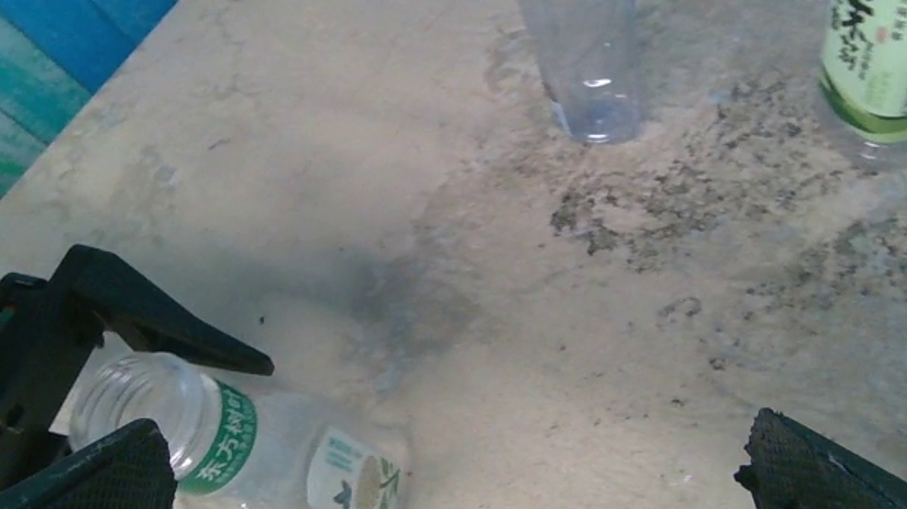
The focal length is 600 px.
how far to the blue-tinted bottle seen at (571,9) from the fingertips
[A] 41cm
[B] 119cm
[C] 70cm
[D] 24cm
[D]
In this wrist-cam shot, is the pale green label seen at (888,23) on the left or the right side of the fingers?
[A] left
[B] right
[B]
Along the approach direction, how far must the gripper still advance to reach the pale green label seen at (888,23)?
[A] 10cm
[B] 18cm
[C] 4cm
[D] 6cm
[B]
